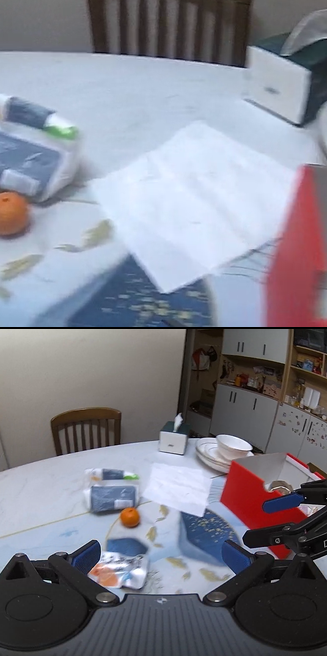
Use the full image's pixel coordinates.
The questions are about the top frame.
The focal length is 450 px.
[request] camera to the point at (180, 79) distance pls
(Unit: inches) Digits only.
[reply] 23.8
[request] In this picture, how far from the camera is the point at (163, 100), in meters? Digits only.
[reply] 0.554
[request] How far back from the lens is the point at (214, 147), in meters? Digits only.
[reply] 0.473
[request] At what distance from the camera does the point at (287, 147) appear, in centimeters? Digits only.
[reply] 48.7
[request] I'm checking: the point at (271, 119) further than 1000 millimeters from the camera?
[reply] no
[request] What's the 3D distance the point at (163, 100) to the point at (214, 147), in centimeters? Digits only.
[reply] 11.2
